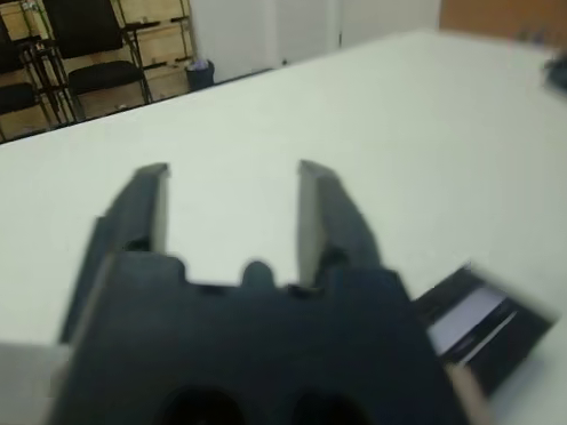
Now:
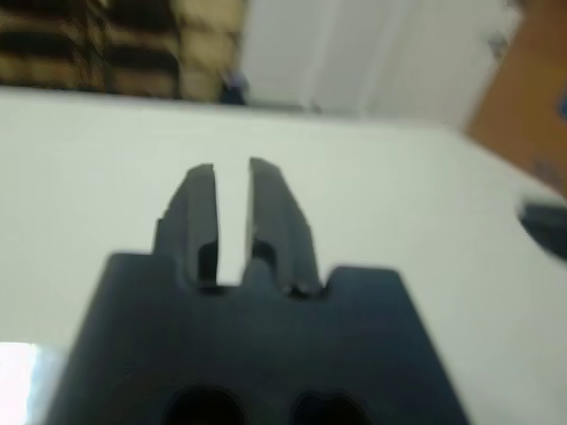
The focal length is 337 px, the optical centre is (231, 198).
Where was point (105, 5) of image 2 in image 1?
[51, 40]
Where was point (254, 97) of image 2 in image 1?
[221, 75]
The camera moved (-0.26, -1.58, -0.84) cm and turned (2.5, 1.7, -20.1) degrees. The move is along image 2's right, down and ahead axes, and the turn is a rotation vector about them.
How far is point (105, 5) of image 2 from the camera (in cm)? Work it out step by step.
Match in image 1: (51, 40)
Lens distortion: small
With the camera's turn undone = (51, 40) rotated by (-2.5, -1.7, 20.1) degrees = (105, 2)
Disparity in y = 2 - 5 = -3 px, too small to triangulate
Estimated depth: about 196.7 cm
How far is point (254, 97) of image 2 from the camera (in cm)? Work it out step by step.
Match in image 1: (221, 75)
Lens distortion: small
With the camera's turn undone = (221, 75) rotated by (-2.5, -1.7, 20.1) degrees = (251, 93)
Disparity in y = 93 - 97 = -4 px, too small to triangulate
Estimated depth: about 284.6 cm
